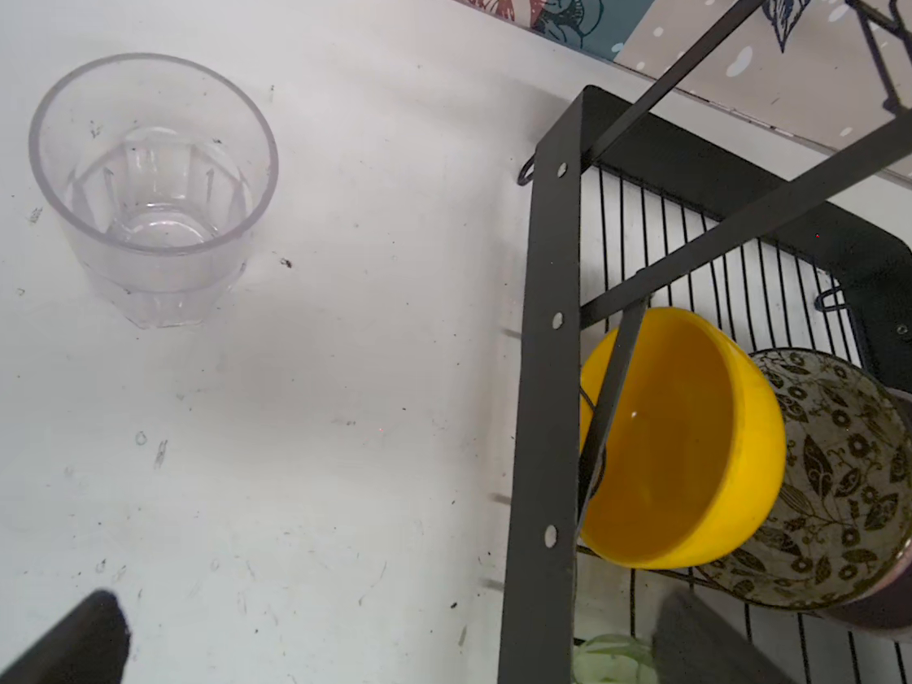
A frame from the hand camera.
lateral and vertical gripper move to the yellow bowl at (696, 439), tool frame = 5.7 inches to the right and 3.1 inches down
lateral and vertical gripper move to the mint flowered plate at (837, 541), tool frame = 8.8 inches to the right and 5.2 inches down
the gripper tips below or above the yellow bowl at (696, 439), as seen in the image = below
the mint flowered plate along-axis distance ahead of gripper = 5.0 inches
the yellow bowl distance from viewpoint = 9.9 inches
